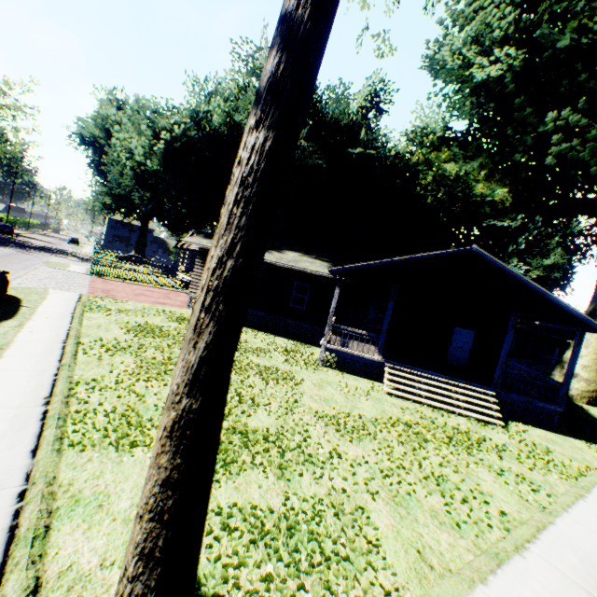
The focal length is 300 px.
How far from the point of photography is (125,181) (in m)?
26.5

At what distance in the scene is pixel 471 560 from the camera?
4.62m

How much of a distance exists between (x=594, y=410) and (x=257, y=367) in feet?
73.6

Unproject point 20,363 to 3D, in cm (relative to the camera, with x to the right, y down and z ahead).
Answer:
(-670, 156, 720)

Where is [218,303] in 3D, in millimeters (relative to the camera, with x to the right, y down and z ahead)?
(-668, 43, 2500)

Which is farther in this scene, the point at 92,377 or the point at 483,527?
the point at 92,377

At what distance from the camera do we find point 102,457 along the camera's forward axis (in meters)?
4.92

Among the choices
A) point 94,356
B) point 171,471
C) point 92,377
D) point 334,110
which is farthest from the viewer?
point 334,110

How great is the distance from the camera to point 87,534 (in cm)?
362

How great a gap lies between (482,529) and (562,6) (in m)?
23.1

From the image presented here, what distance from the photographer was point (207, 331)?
2.52m

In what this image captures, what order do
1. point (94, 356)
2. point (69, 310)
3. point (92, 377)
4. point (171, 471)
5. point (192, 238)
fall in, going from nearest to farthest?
point (171, 471) → point (92, 377) → point (94, 356) → point (69, 310) → point (192, 238)

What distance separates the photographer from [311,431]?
750 centimetres

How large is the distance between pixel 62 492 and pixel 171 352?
698 centimetres

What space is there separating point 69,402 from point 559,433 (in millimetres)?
17174

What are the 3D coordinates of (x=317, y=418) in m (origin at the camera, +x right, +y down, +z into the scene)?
(0.53, 3.32, 8.27)

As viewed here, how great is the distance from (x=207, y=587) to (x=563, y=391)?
14.9 m

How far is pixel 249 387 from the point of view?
9.28 meters

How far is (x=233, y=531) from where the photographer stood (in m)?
4.11

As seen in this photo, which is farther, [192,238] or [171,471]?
[192,238]

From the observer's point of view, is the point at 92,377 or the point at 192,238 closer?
the point at 92,377

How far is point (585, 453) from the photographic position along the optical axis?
35.1ft

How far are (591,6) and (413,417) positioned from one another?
2165 centimetres
